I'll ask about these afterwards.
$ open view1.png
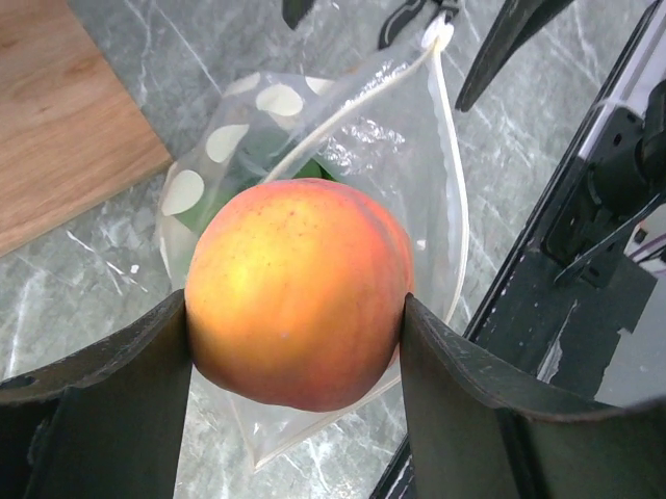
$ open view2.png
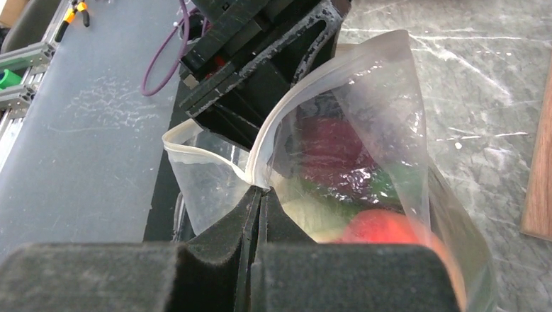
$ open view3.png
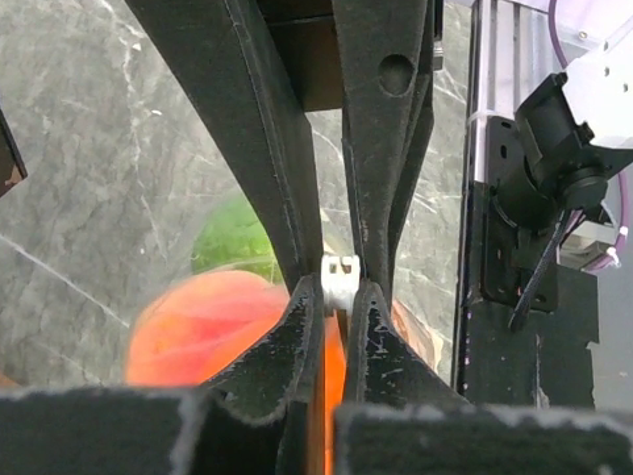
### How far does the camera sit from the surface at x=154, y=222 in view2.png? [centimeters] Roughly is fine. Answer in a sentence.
It's 41cm away.

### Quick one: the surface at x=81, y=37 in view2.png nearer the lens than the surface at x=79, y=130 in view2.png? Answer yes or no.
no

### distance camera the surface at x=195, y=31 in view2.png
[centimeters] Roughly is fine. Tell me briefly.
Roughly 54cm.

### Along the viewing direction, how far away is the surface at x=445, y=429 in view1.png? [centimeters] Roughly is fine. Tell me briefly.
Estimated at 9cm.

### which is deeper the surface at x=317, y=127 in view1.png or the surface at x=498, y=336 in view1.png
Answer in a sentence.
The surface at x=498, y=336 in view1.png is the farther one.

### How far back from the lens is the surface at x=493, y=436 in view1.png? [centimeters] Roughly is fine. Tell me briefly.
About 7cm from the camera.

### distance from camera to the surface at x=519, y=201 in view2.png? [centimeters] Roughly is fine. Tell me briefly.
Around 29cm.

